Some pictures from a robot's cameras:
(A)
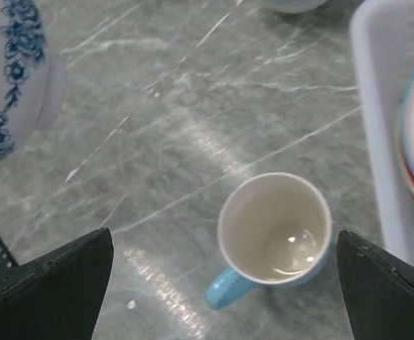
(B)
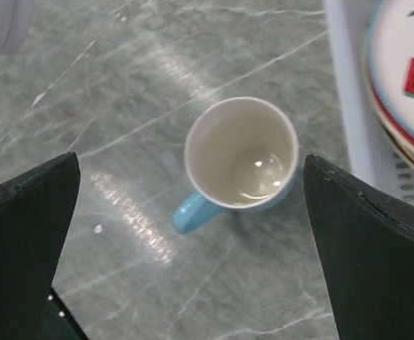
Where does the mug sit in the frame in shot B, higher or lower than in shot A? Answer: higher
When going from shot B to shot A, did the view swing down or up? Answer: up
